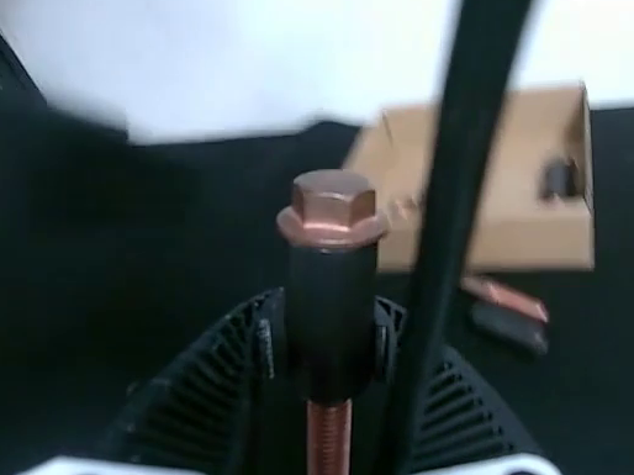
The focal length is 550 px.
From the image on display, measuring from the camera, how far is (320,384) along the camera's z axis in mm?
119

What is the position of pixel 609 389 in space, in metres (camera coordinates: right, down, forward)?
(0.126, 0.066, 0.234)

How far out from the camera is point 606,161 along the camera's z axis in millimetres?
346

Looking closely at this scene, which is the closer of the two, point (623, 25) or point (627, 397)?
point (627, 397)

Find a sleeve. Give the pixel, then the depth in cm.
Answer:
(329, 302), 10.9 cm

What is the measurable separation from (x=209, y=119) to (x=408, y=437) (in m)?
0.530

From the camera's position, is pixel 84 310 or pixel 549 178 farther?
pixel 84 310

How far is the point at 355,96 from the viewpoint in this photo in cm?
48.7

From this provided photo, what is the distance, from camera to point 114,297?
16.50 inches

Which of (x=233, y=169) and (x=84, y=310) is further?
(x=233, y=169)

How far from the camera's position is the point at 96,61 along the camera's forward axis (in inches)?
23.27

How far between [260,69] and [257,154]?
3.03 inches

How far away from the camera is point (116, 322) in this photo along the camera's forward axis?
15.54 inches

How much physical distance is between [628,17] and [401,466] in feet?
1.241

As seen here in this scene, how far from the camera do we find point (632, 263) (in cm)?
27.8

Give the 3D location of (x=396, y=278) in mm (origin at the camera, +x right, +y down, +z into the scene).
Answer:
(47, 24, 328)

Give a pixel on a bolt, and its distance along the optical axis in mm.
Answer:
[332, 212], 105 mm

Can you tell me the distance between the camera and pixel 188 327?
1.196 ft

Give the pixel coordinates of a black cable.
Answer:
(466, 153)

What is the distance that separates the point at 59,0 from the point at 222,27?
0.597ft
